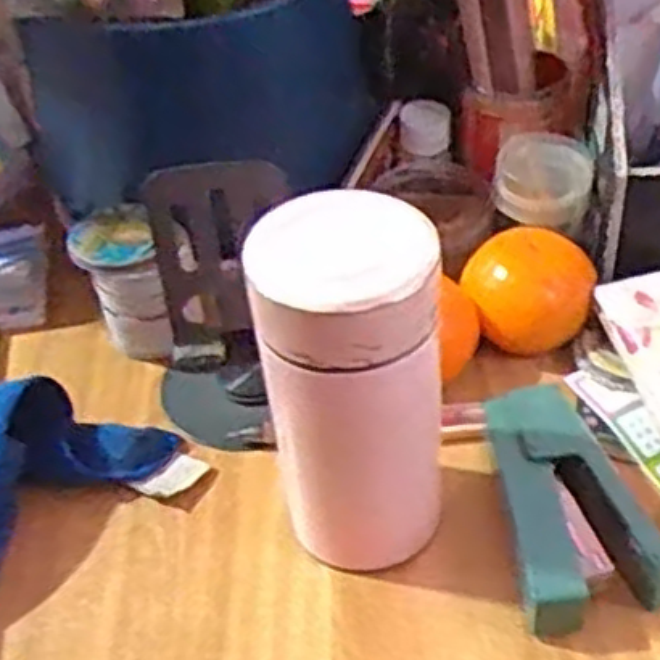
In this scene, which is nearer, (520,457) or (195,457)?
(520,457)

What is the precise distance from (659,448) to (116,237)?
272 millimetres

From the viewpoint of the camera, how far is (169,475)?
0.453 meters

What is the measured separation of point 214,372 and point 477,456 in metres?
0.135

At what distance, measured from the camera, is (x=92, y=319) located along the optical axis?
1.753 ft

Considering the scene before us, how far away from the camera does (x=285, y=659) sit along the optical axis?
1.259ft

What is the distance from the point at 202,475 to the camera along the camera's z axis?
45.5cm

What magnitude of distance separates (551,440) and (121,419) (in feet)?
0.662

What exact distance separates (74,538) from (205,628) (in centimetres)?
7.4

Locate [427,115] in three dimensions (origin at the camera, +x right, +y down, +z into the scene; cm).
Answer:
(5.6, -12.0, 57.3)

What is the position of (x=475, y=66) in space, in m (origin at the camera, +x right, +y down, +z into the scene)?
(0.075, -0.134, 0.521)

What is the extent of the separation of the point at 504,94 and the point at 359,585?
0.872ft

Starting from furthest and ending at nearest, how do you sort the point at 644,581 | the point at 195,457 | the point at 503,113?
the point at 503,113, the point at 195,457, the point at 644,581

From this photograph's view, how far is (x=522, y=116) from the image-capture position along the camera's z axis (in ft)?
1.719

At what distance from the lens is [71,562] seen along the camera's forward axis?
42.7 cm

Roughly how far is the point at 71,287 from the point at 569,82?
0.913 feet

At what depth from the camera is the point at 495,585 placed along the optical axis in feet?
1.403

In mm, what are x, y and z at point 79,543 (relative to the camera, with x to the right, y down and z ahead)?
(-106, 91, 432)

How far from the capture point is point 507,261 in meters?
0.485

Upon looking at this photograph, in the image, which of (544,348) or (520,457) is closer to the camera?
(520,457)

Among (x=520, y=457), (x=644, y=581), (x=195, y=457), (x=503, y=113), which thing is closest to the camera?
(x=644, y=581)

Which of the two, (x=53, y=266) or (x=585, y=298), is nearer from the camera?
(x=585, y=298)

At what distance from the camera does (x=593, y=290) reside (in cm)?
47.8
